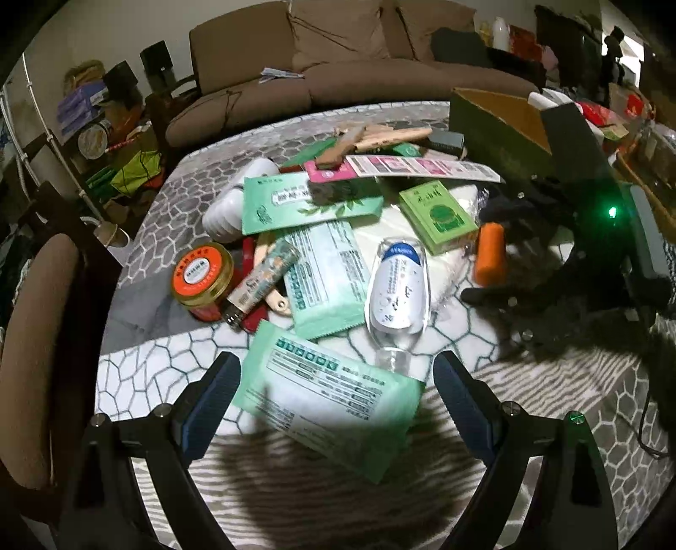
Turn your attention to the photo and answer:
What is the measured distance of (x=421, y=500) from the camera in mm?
114

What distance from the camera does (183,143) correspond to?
0.798 metres

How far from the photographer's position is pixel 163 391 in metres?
0.173

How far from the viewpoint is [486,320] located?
0.179 m

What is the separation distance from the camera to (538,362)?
5.93 inches

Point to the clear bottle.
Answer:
[397,292]

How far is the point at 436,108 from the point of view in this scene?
44.7cm

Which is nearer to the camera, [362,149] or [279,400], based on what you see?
[279,400]

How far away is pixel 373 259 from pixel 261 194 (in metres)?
0.117

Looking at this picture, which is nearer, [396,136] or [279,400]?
[279,400]

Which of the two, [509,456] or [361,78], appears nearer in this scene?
[509,456]

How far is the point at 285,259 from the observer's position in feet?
0.647

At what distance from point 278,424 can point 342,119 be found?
19.62 inches

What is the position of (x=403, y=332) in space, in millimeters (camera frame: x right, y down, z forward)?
(41, 31, 159)

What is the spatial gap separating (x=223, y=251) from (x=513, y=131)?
1.038 ft

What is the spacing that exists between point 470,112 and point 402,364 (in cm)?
33.0

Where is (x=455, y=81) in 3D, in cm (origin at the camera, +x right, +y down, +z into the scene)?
(50.5, -87.0, 78.4)

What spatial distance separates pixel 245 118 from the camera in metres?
0.786
